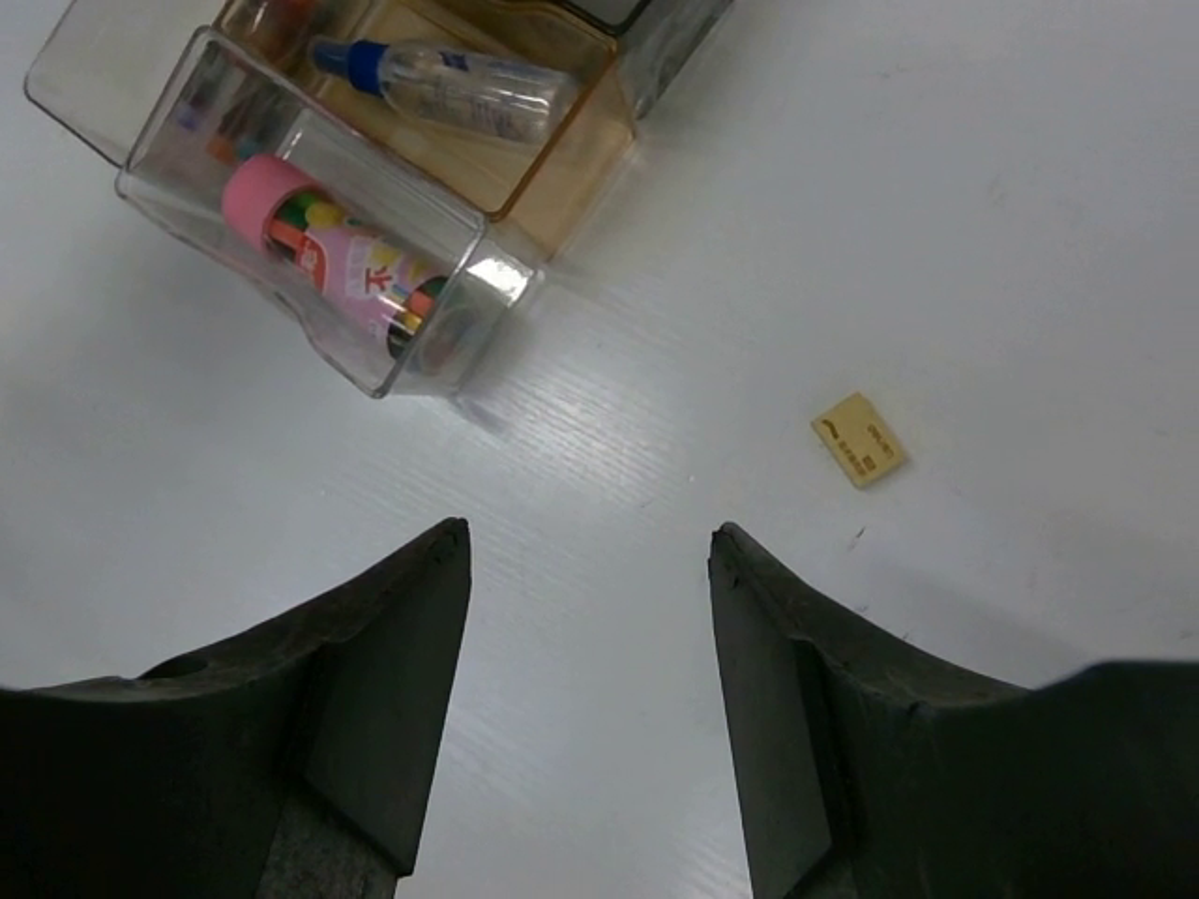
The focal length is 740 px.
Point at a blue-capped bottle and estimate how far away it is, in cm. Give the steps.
Pixel: (452, 85)
Opposite edges: (432, 120), (449, 47)
Apparent span = √((449 - 432)² + (120 - 47)²) = 75 px
Physical span ≈ 3.1 cm
Distance from the camera = focal length × physical span / apparent span = 740 × 3.1 / 75 = 30.6 cm
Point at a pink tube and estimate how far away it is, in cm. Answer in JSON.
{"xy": [328, 233], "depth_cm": 30.7}
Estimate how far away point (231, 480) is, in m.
0.36
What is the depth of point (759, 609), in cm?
9.8
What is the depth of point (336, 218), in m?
0.31
